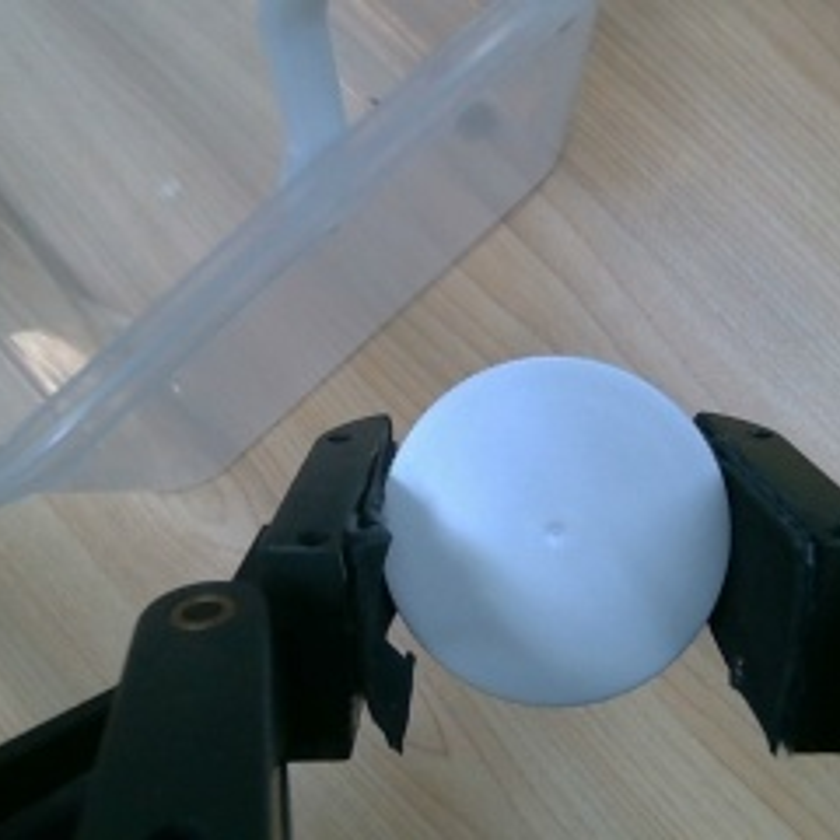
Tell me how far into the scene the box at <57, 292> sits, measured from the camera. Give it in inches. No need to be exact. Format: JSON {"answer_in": 9}
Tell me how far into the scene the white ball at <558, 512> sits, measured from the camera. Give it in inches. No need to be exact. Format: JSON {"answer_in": 3}
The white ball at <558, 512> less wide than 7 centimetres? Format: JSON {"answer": true}
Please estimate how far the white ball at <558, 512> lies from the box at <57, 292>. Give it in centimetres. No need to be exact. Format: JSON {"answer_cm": 20}
